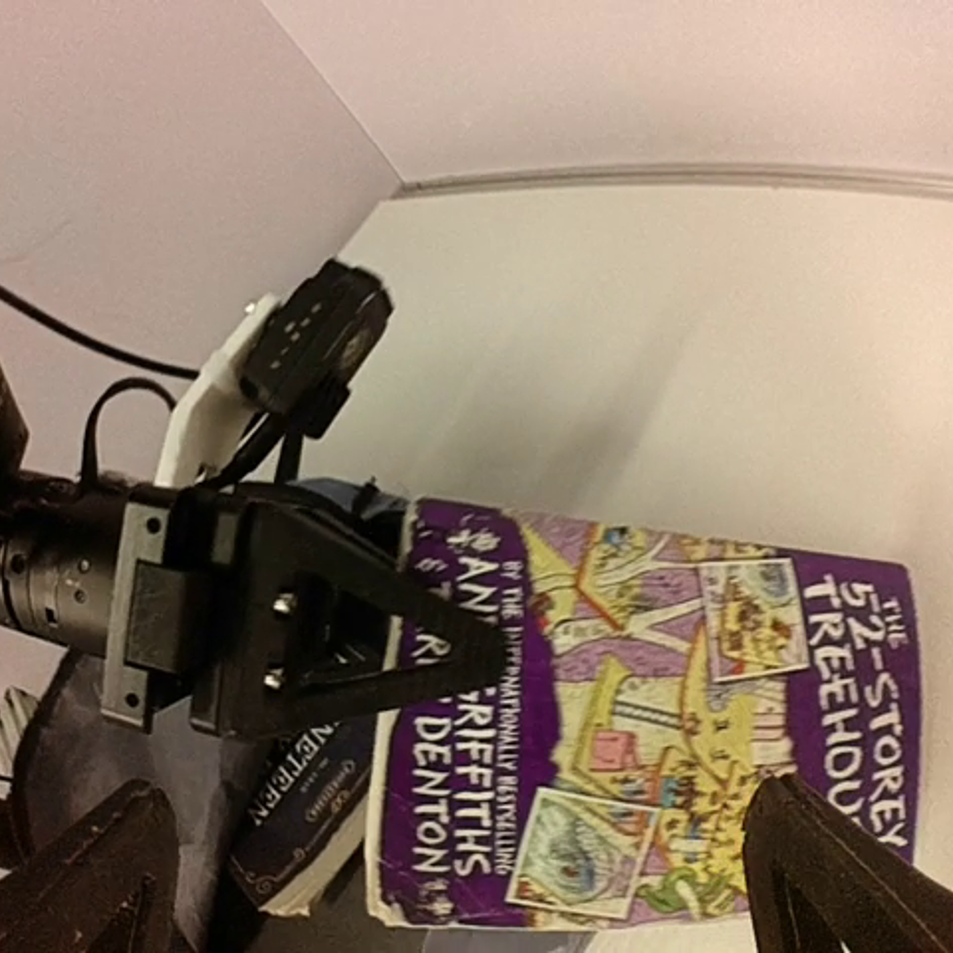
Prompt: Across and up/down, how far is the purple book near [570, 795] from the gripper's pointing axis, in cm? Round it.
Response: Right: 3 centimetres; down: 8 centimetres

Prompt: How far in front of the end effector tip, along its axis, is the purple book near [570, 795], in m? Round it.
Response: 0.06 metres

